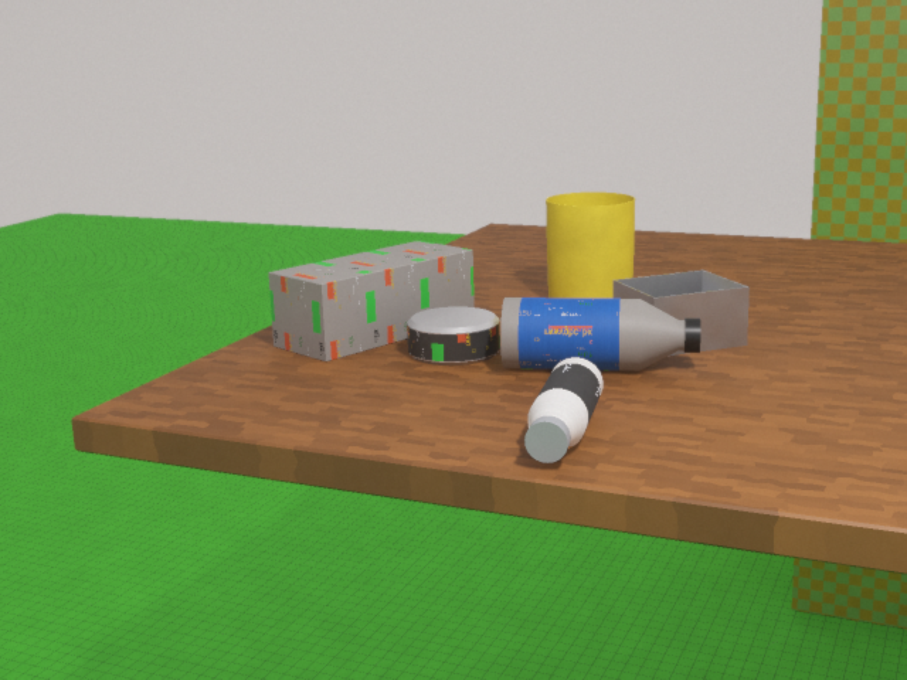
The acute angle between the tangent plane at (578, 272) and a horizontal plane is 89 deg.
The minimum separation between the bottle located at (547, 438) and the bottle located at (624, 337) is 76 millimetres.
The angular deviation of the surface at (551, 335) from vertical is 13 deg.
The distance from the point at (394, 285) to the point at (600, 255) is 225 millimetres.
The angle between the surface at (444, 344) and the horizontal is 90 deg.
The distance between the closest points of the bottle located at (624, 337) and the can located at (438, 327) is 11 millimetres.
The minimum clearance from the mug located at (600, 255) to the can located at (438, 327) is 145 millimetres.
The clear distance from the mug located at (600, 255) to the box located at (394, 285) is 93 millimetres.
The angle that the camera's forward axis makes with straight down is 74 deg.
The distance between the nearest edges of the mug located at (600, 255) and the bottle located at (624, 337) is 165 millimetres.
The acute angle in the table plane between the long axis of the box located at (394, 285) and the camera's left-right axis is 45 deg.
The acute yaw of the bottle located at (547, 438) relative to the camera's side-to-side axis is 76 deg.
